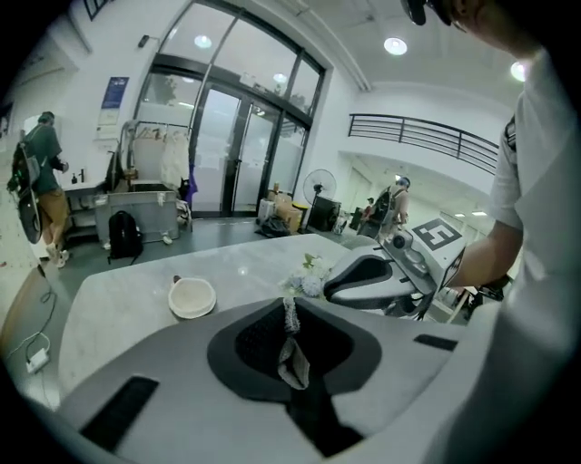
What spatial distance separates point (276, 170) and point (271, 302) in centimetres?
330.9

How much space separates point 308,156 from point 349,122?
6.918 ft

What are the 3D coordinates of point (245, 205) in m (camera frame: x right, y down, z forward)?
(-0.936, -0.582, 2.924)

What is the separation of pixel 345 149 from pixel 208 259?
14.919 ft

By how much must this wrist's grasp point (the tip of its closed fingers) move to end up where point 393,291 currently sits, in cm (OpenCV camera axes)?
(11.4, 1.6, 1.9)

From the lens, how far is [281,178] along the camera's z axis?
3245mm

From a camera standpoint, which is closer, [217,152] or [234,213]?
[217,152]

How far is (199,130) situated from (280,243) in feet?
8.040

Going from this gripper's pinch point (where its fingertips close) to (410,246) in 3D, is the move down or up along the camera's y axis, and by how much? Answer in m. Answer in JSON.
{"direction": "up", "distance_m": 0.033}

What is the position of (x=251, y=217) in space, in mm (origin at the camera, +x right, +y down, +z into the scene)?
(-845, -341, 3141)

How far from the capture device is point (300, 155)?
10.812ft

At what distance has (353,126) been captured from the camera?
337.8cm

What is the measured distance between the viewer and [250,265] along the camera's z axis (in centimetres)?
46.4

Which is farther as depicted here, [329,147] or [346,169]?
[346,169]

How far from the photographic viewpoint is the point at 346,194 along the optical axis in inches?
193.57

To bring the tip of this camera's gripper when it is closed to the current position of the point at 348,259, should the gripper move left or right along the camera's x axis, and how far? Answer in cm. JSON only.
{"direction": "right", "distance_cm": 7.5}

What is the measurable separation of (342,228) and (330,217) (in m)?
0.536

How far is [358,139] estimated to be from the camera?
3316 mm

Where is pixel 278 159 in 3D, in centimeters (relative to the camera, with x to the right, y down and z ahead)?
(-22.7, -167.3, 293.9)

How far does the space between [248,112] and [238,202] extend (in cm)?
181.1

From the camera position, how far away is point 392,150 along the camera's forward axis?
2724 millimetres

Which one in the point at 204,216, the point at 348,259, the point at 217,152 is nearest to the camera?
the point at 348,259

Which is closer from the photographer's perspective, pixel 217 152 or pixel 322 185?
pixel 217 152

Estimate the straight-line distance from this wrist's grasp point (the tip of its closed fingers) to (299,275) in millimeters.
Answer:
299

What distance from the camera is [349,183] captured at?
4888 millimetres

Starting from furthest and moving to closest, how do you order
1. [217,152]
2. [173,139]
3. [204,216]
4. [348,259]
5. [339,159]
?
[339,159]
[204,216]
[217,152]
[173,139]
[348,259]

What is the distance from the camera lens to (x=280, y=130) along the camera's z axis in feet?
8.494
